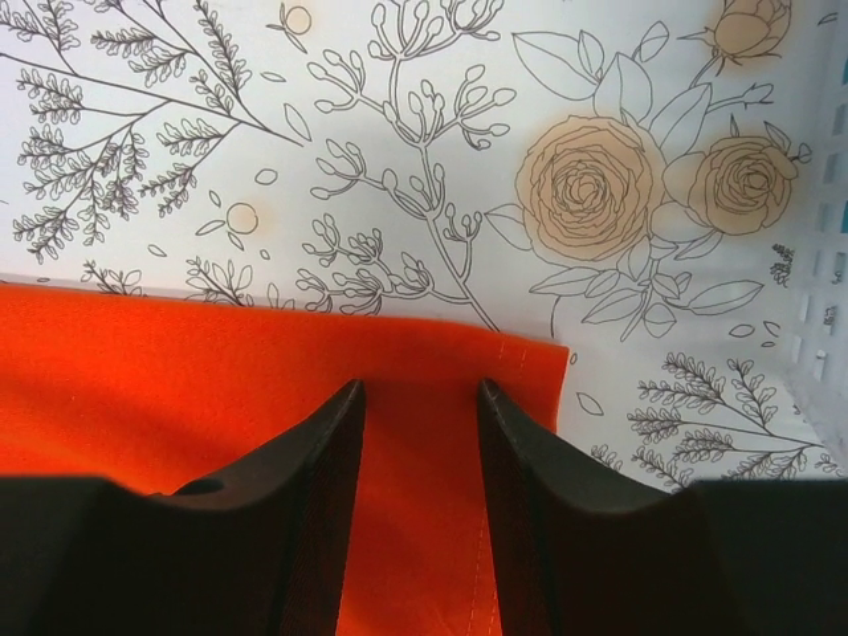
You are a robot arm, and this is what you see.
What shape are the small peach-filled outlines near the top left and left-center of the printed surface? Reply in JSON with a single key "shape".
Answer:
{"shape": "circle"}
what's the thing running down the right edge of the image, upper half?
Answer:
It looks like part of a white plastic basket or bin with rows of slots.
find the forward offset of the stitched hem near [517, 365] from the fingertips along the gripper's axis
Give it in mm.
Answer:
About 6 millimetres.
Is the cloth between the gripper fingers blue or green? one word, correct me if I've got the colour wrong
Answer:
Orange
In order to align with the stitched hem near [517, 365], should the arm translate left or right?
Answer:
Right.
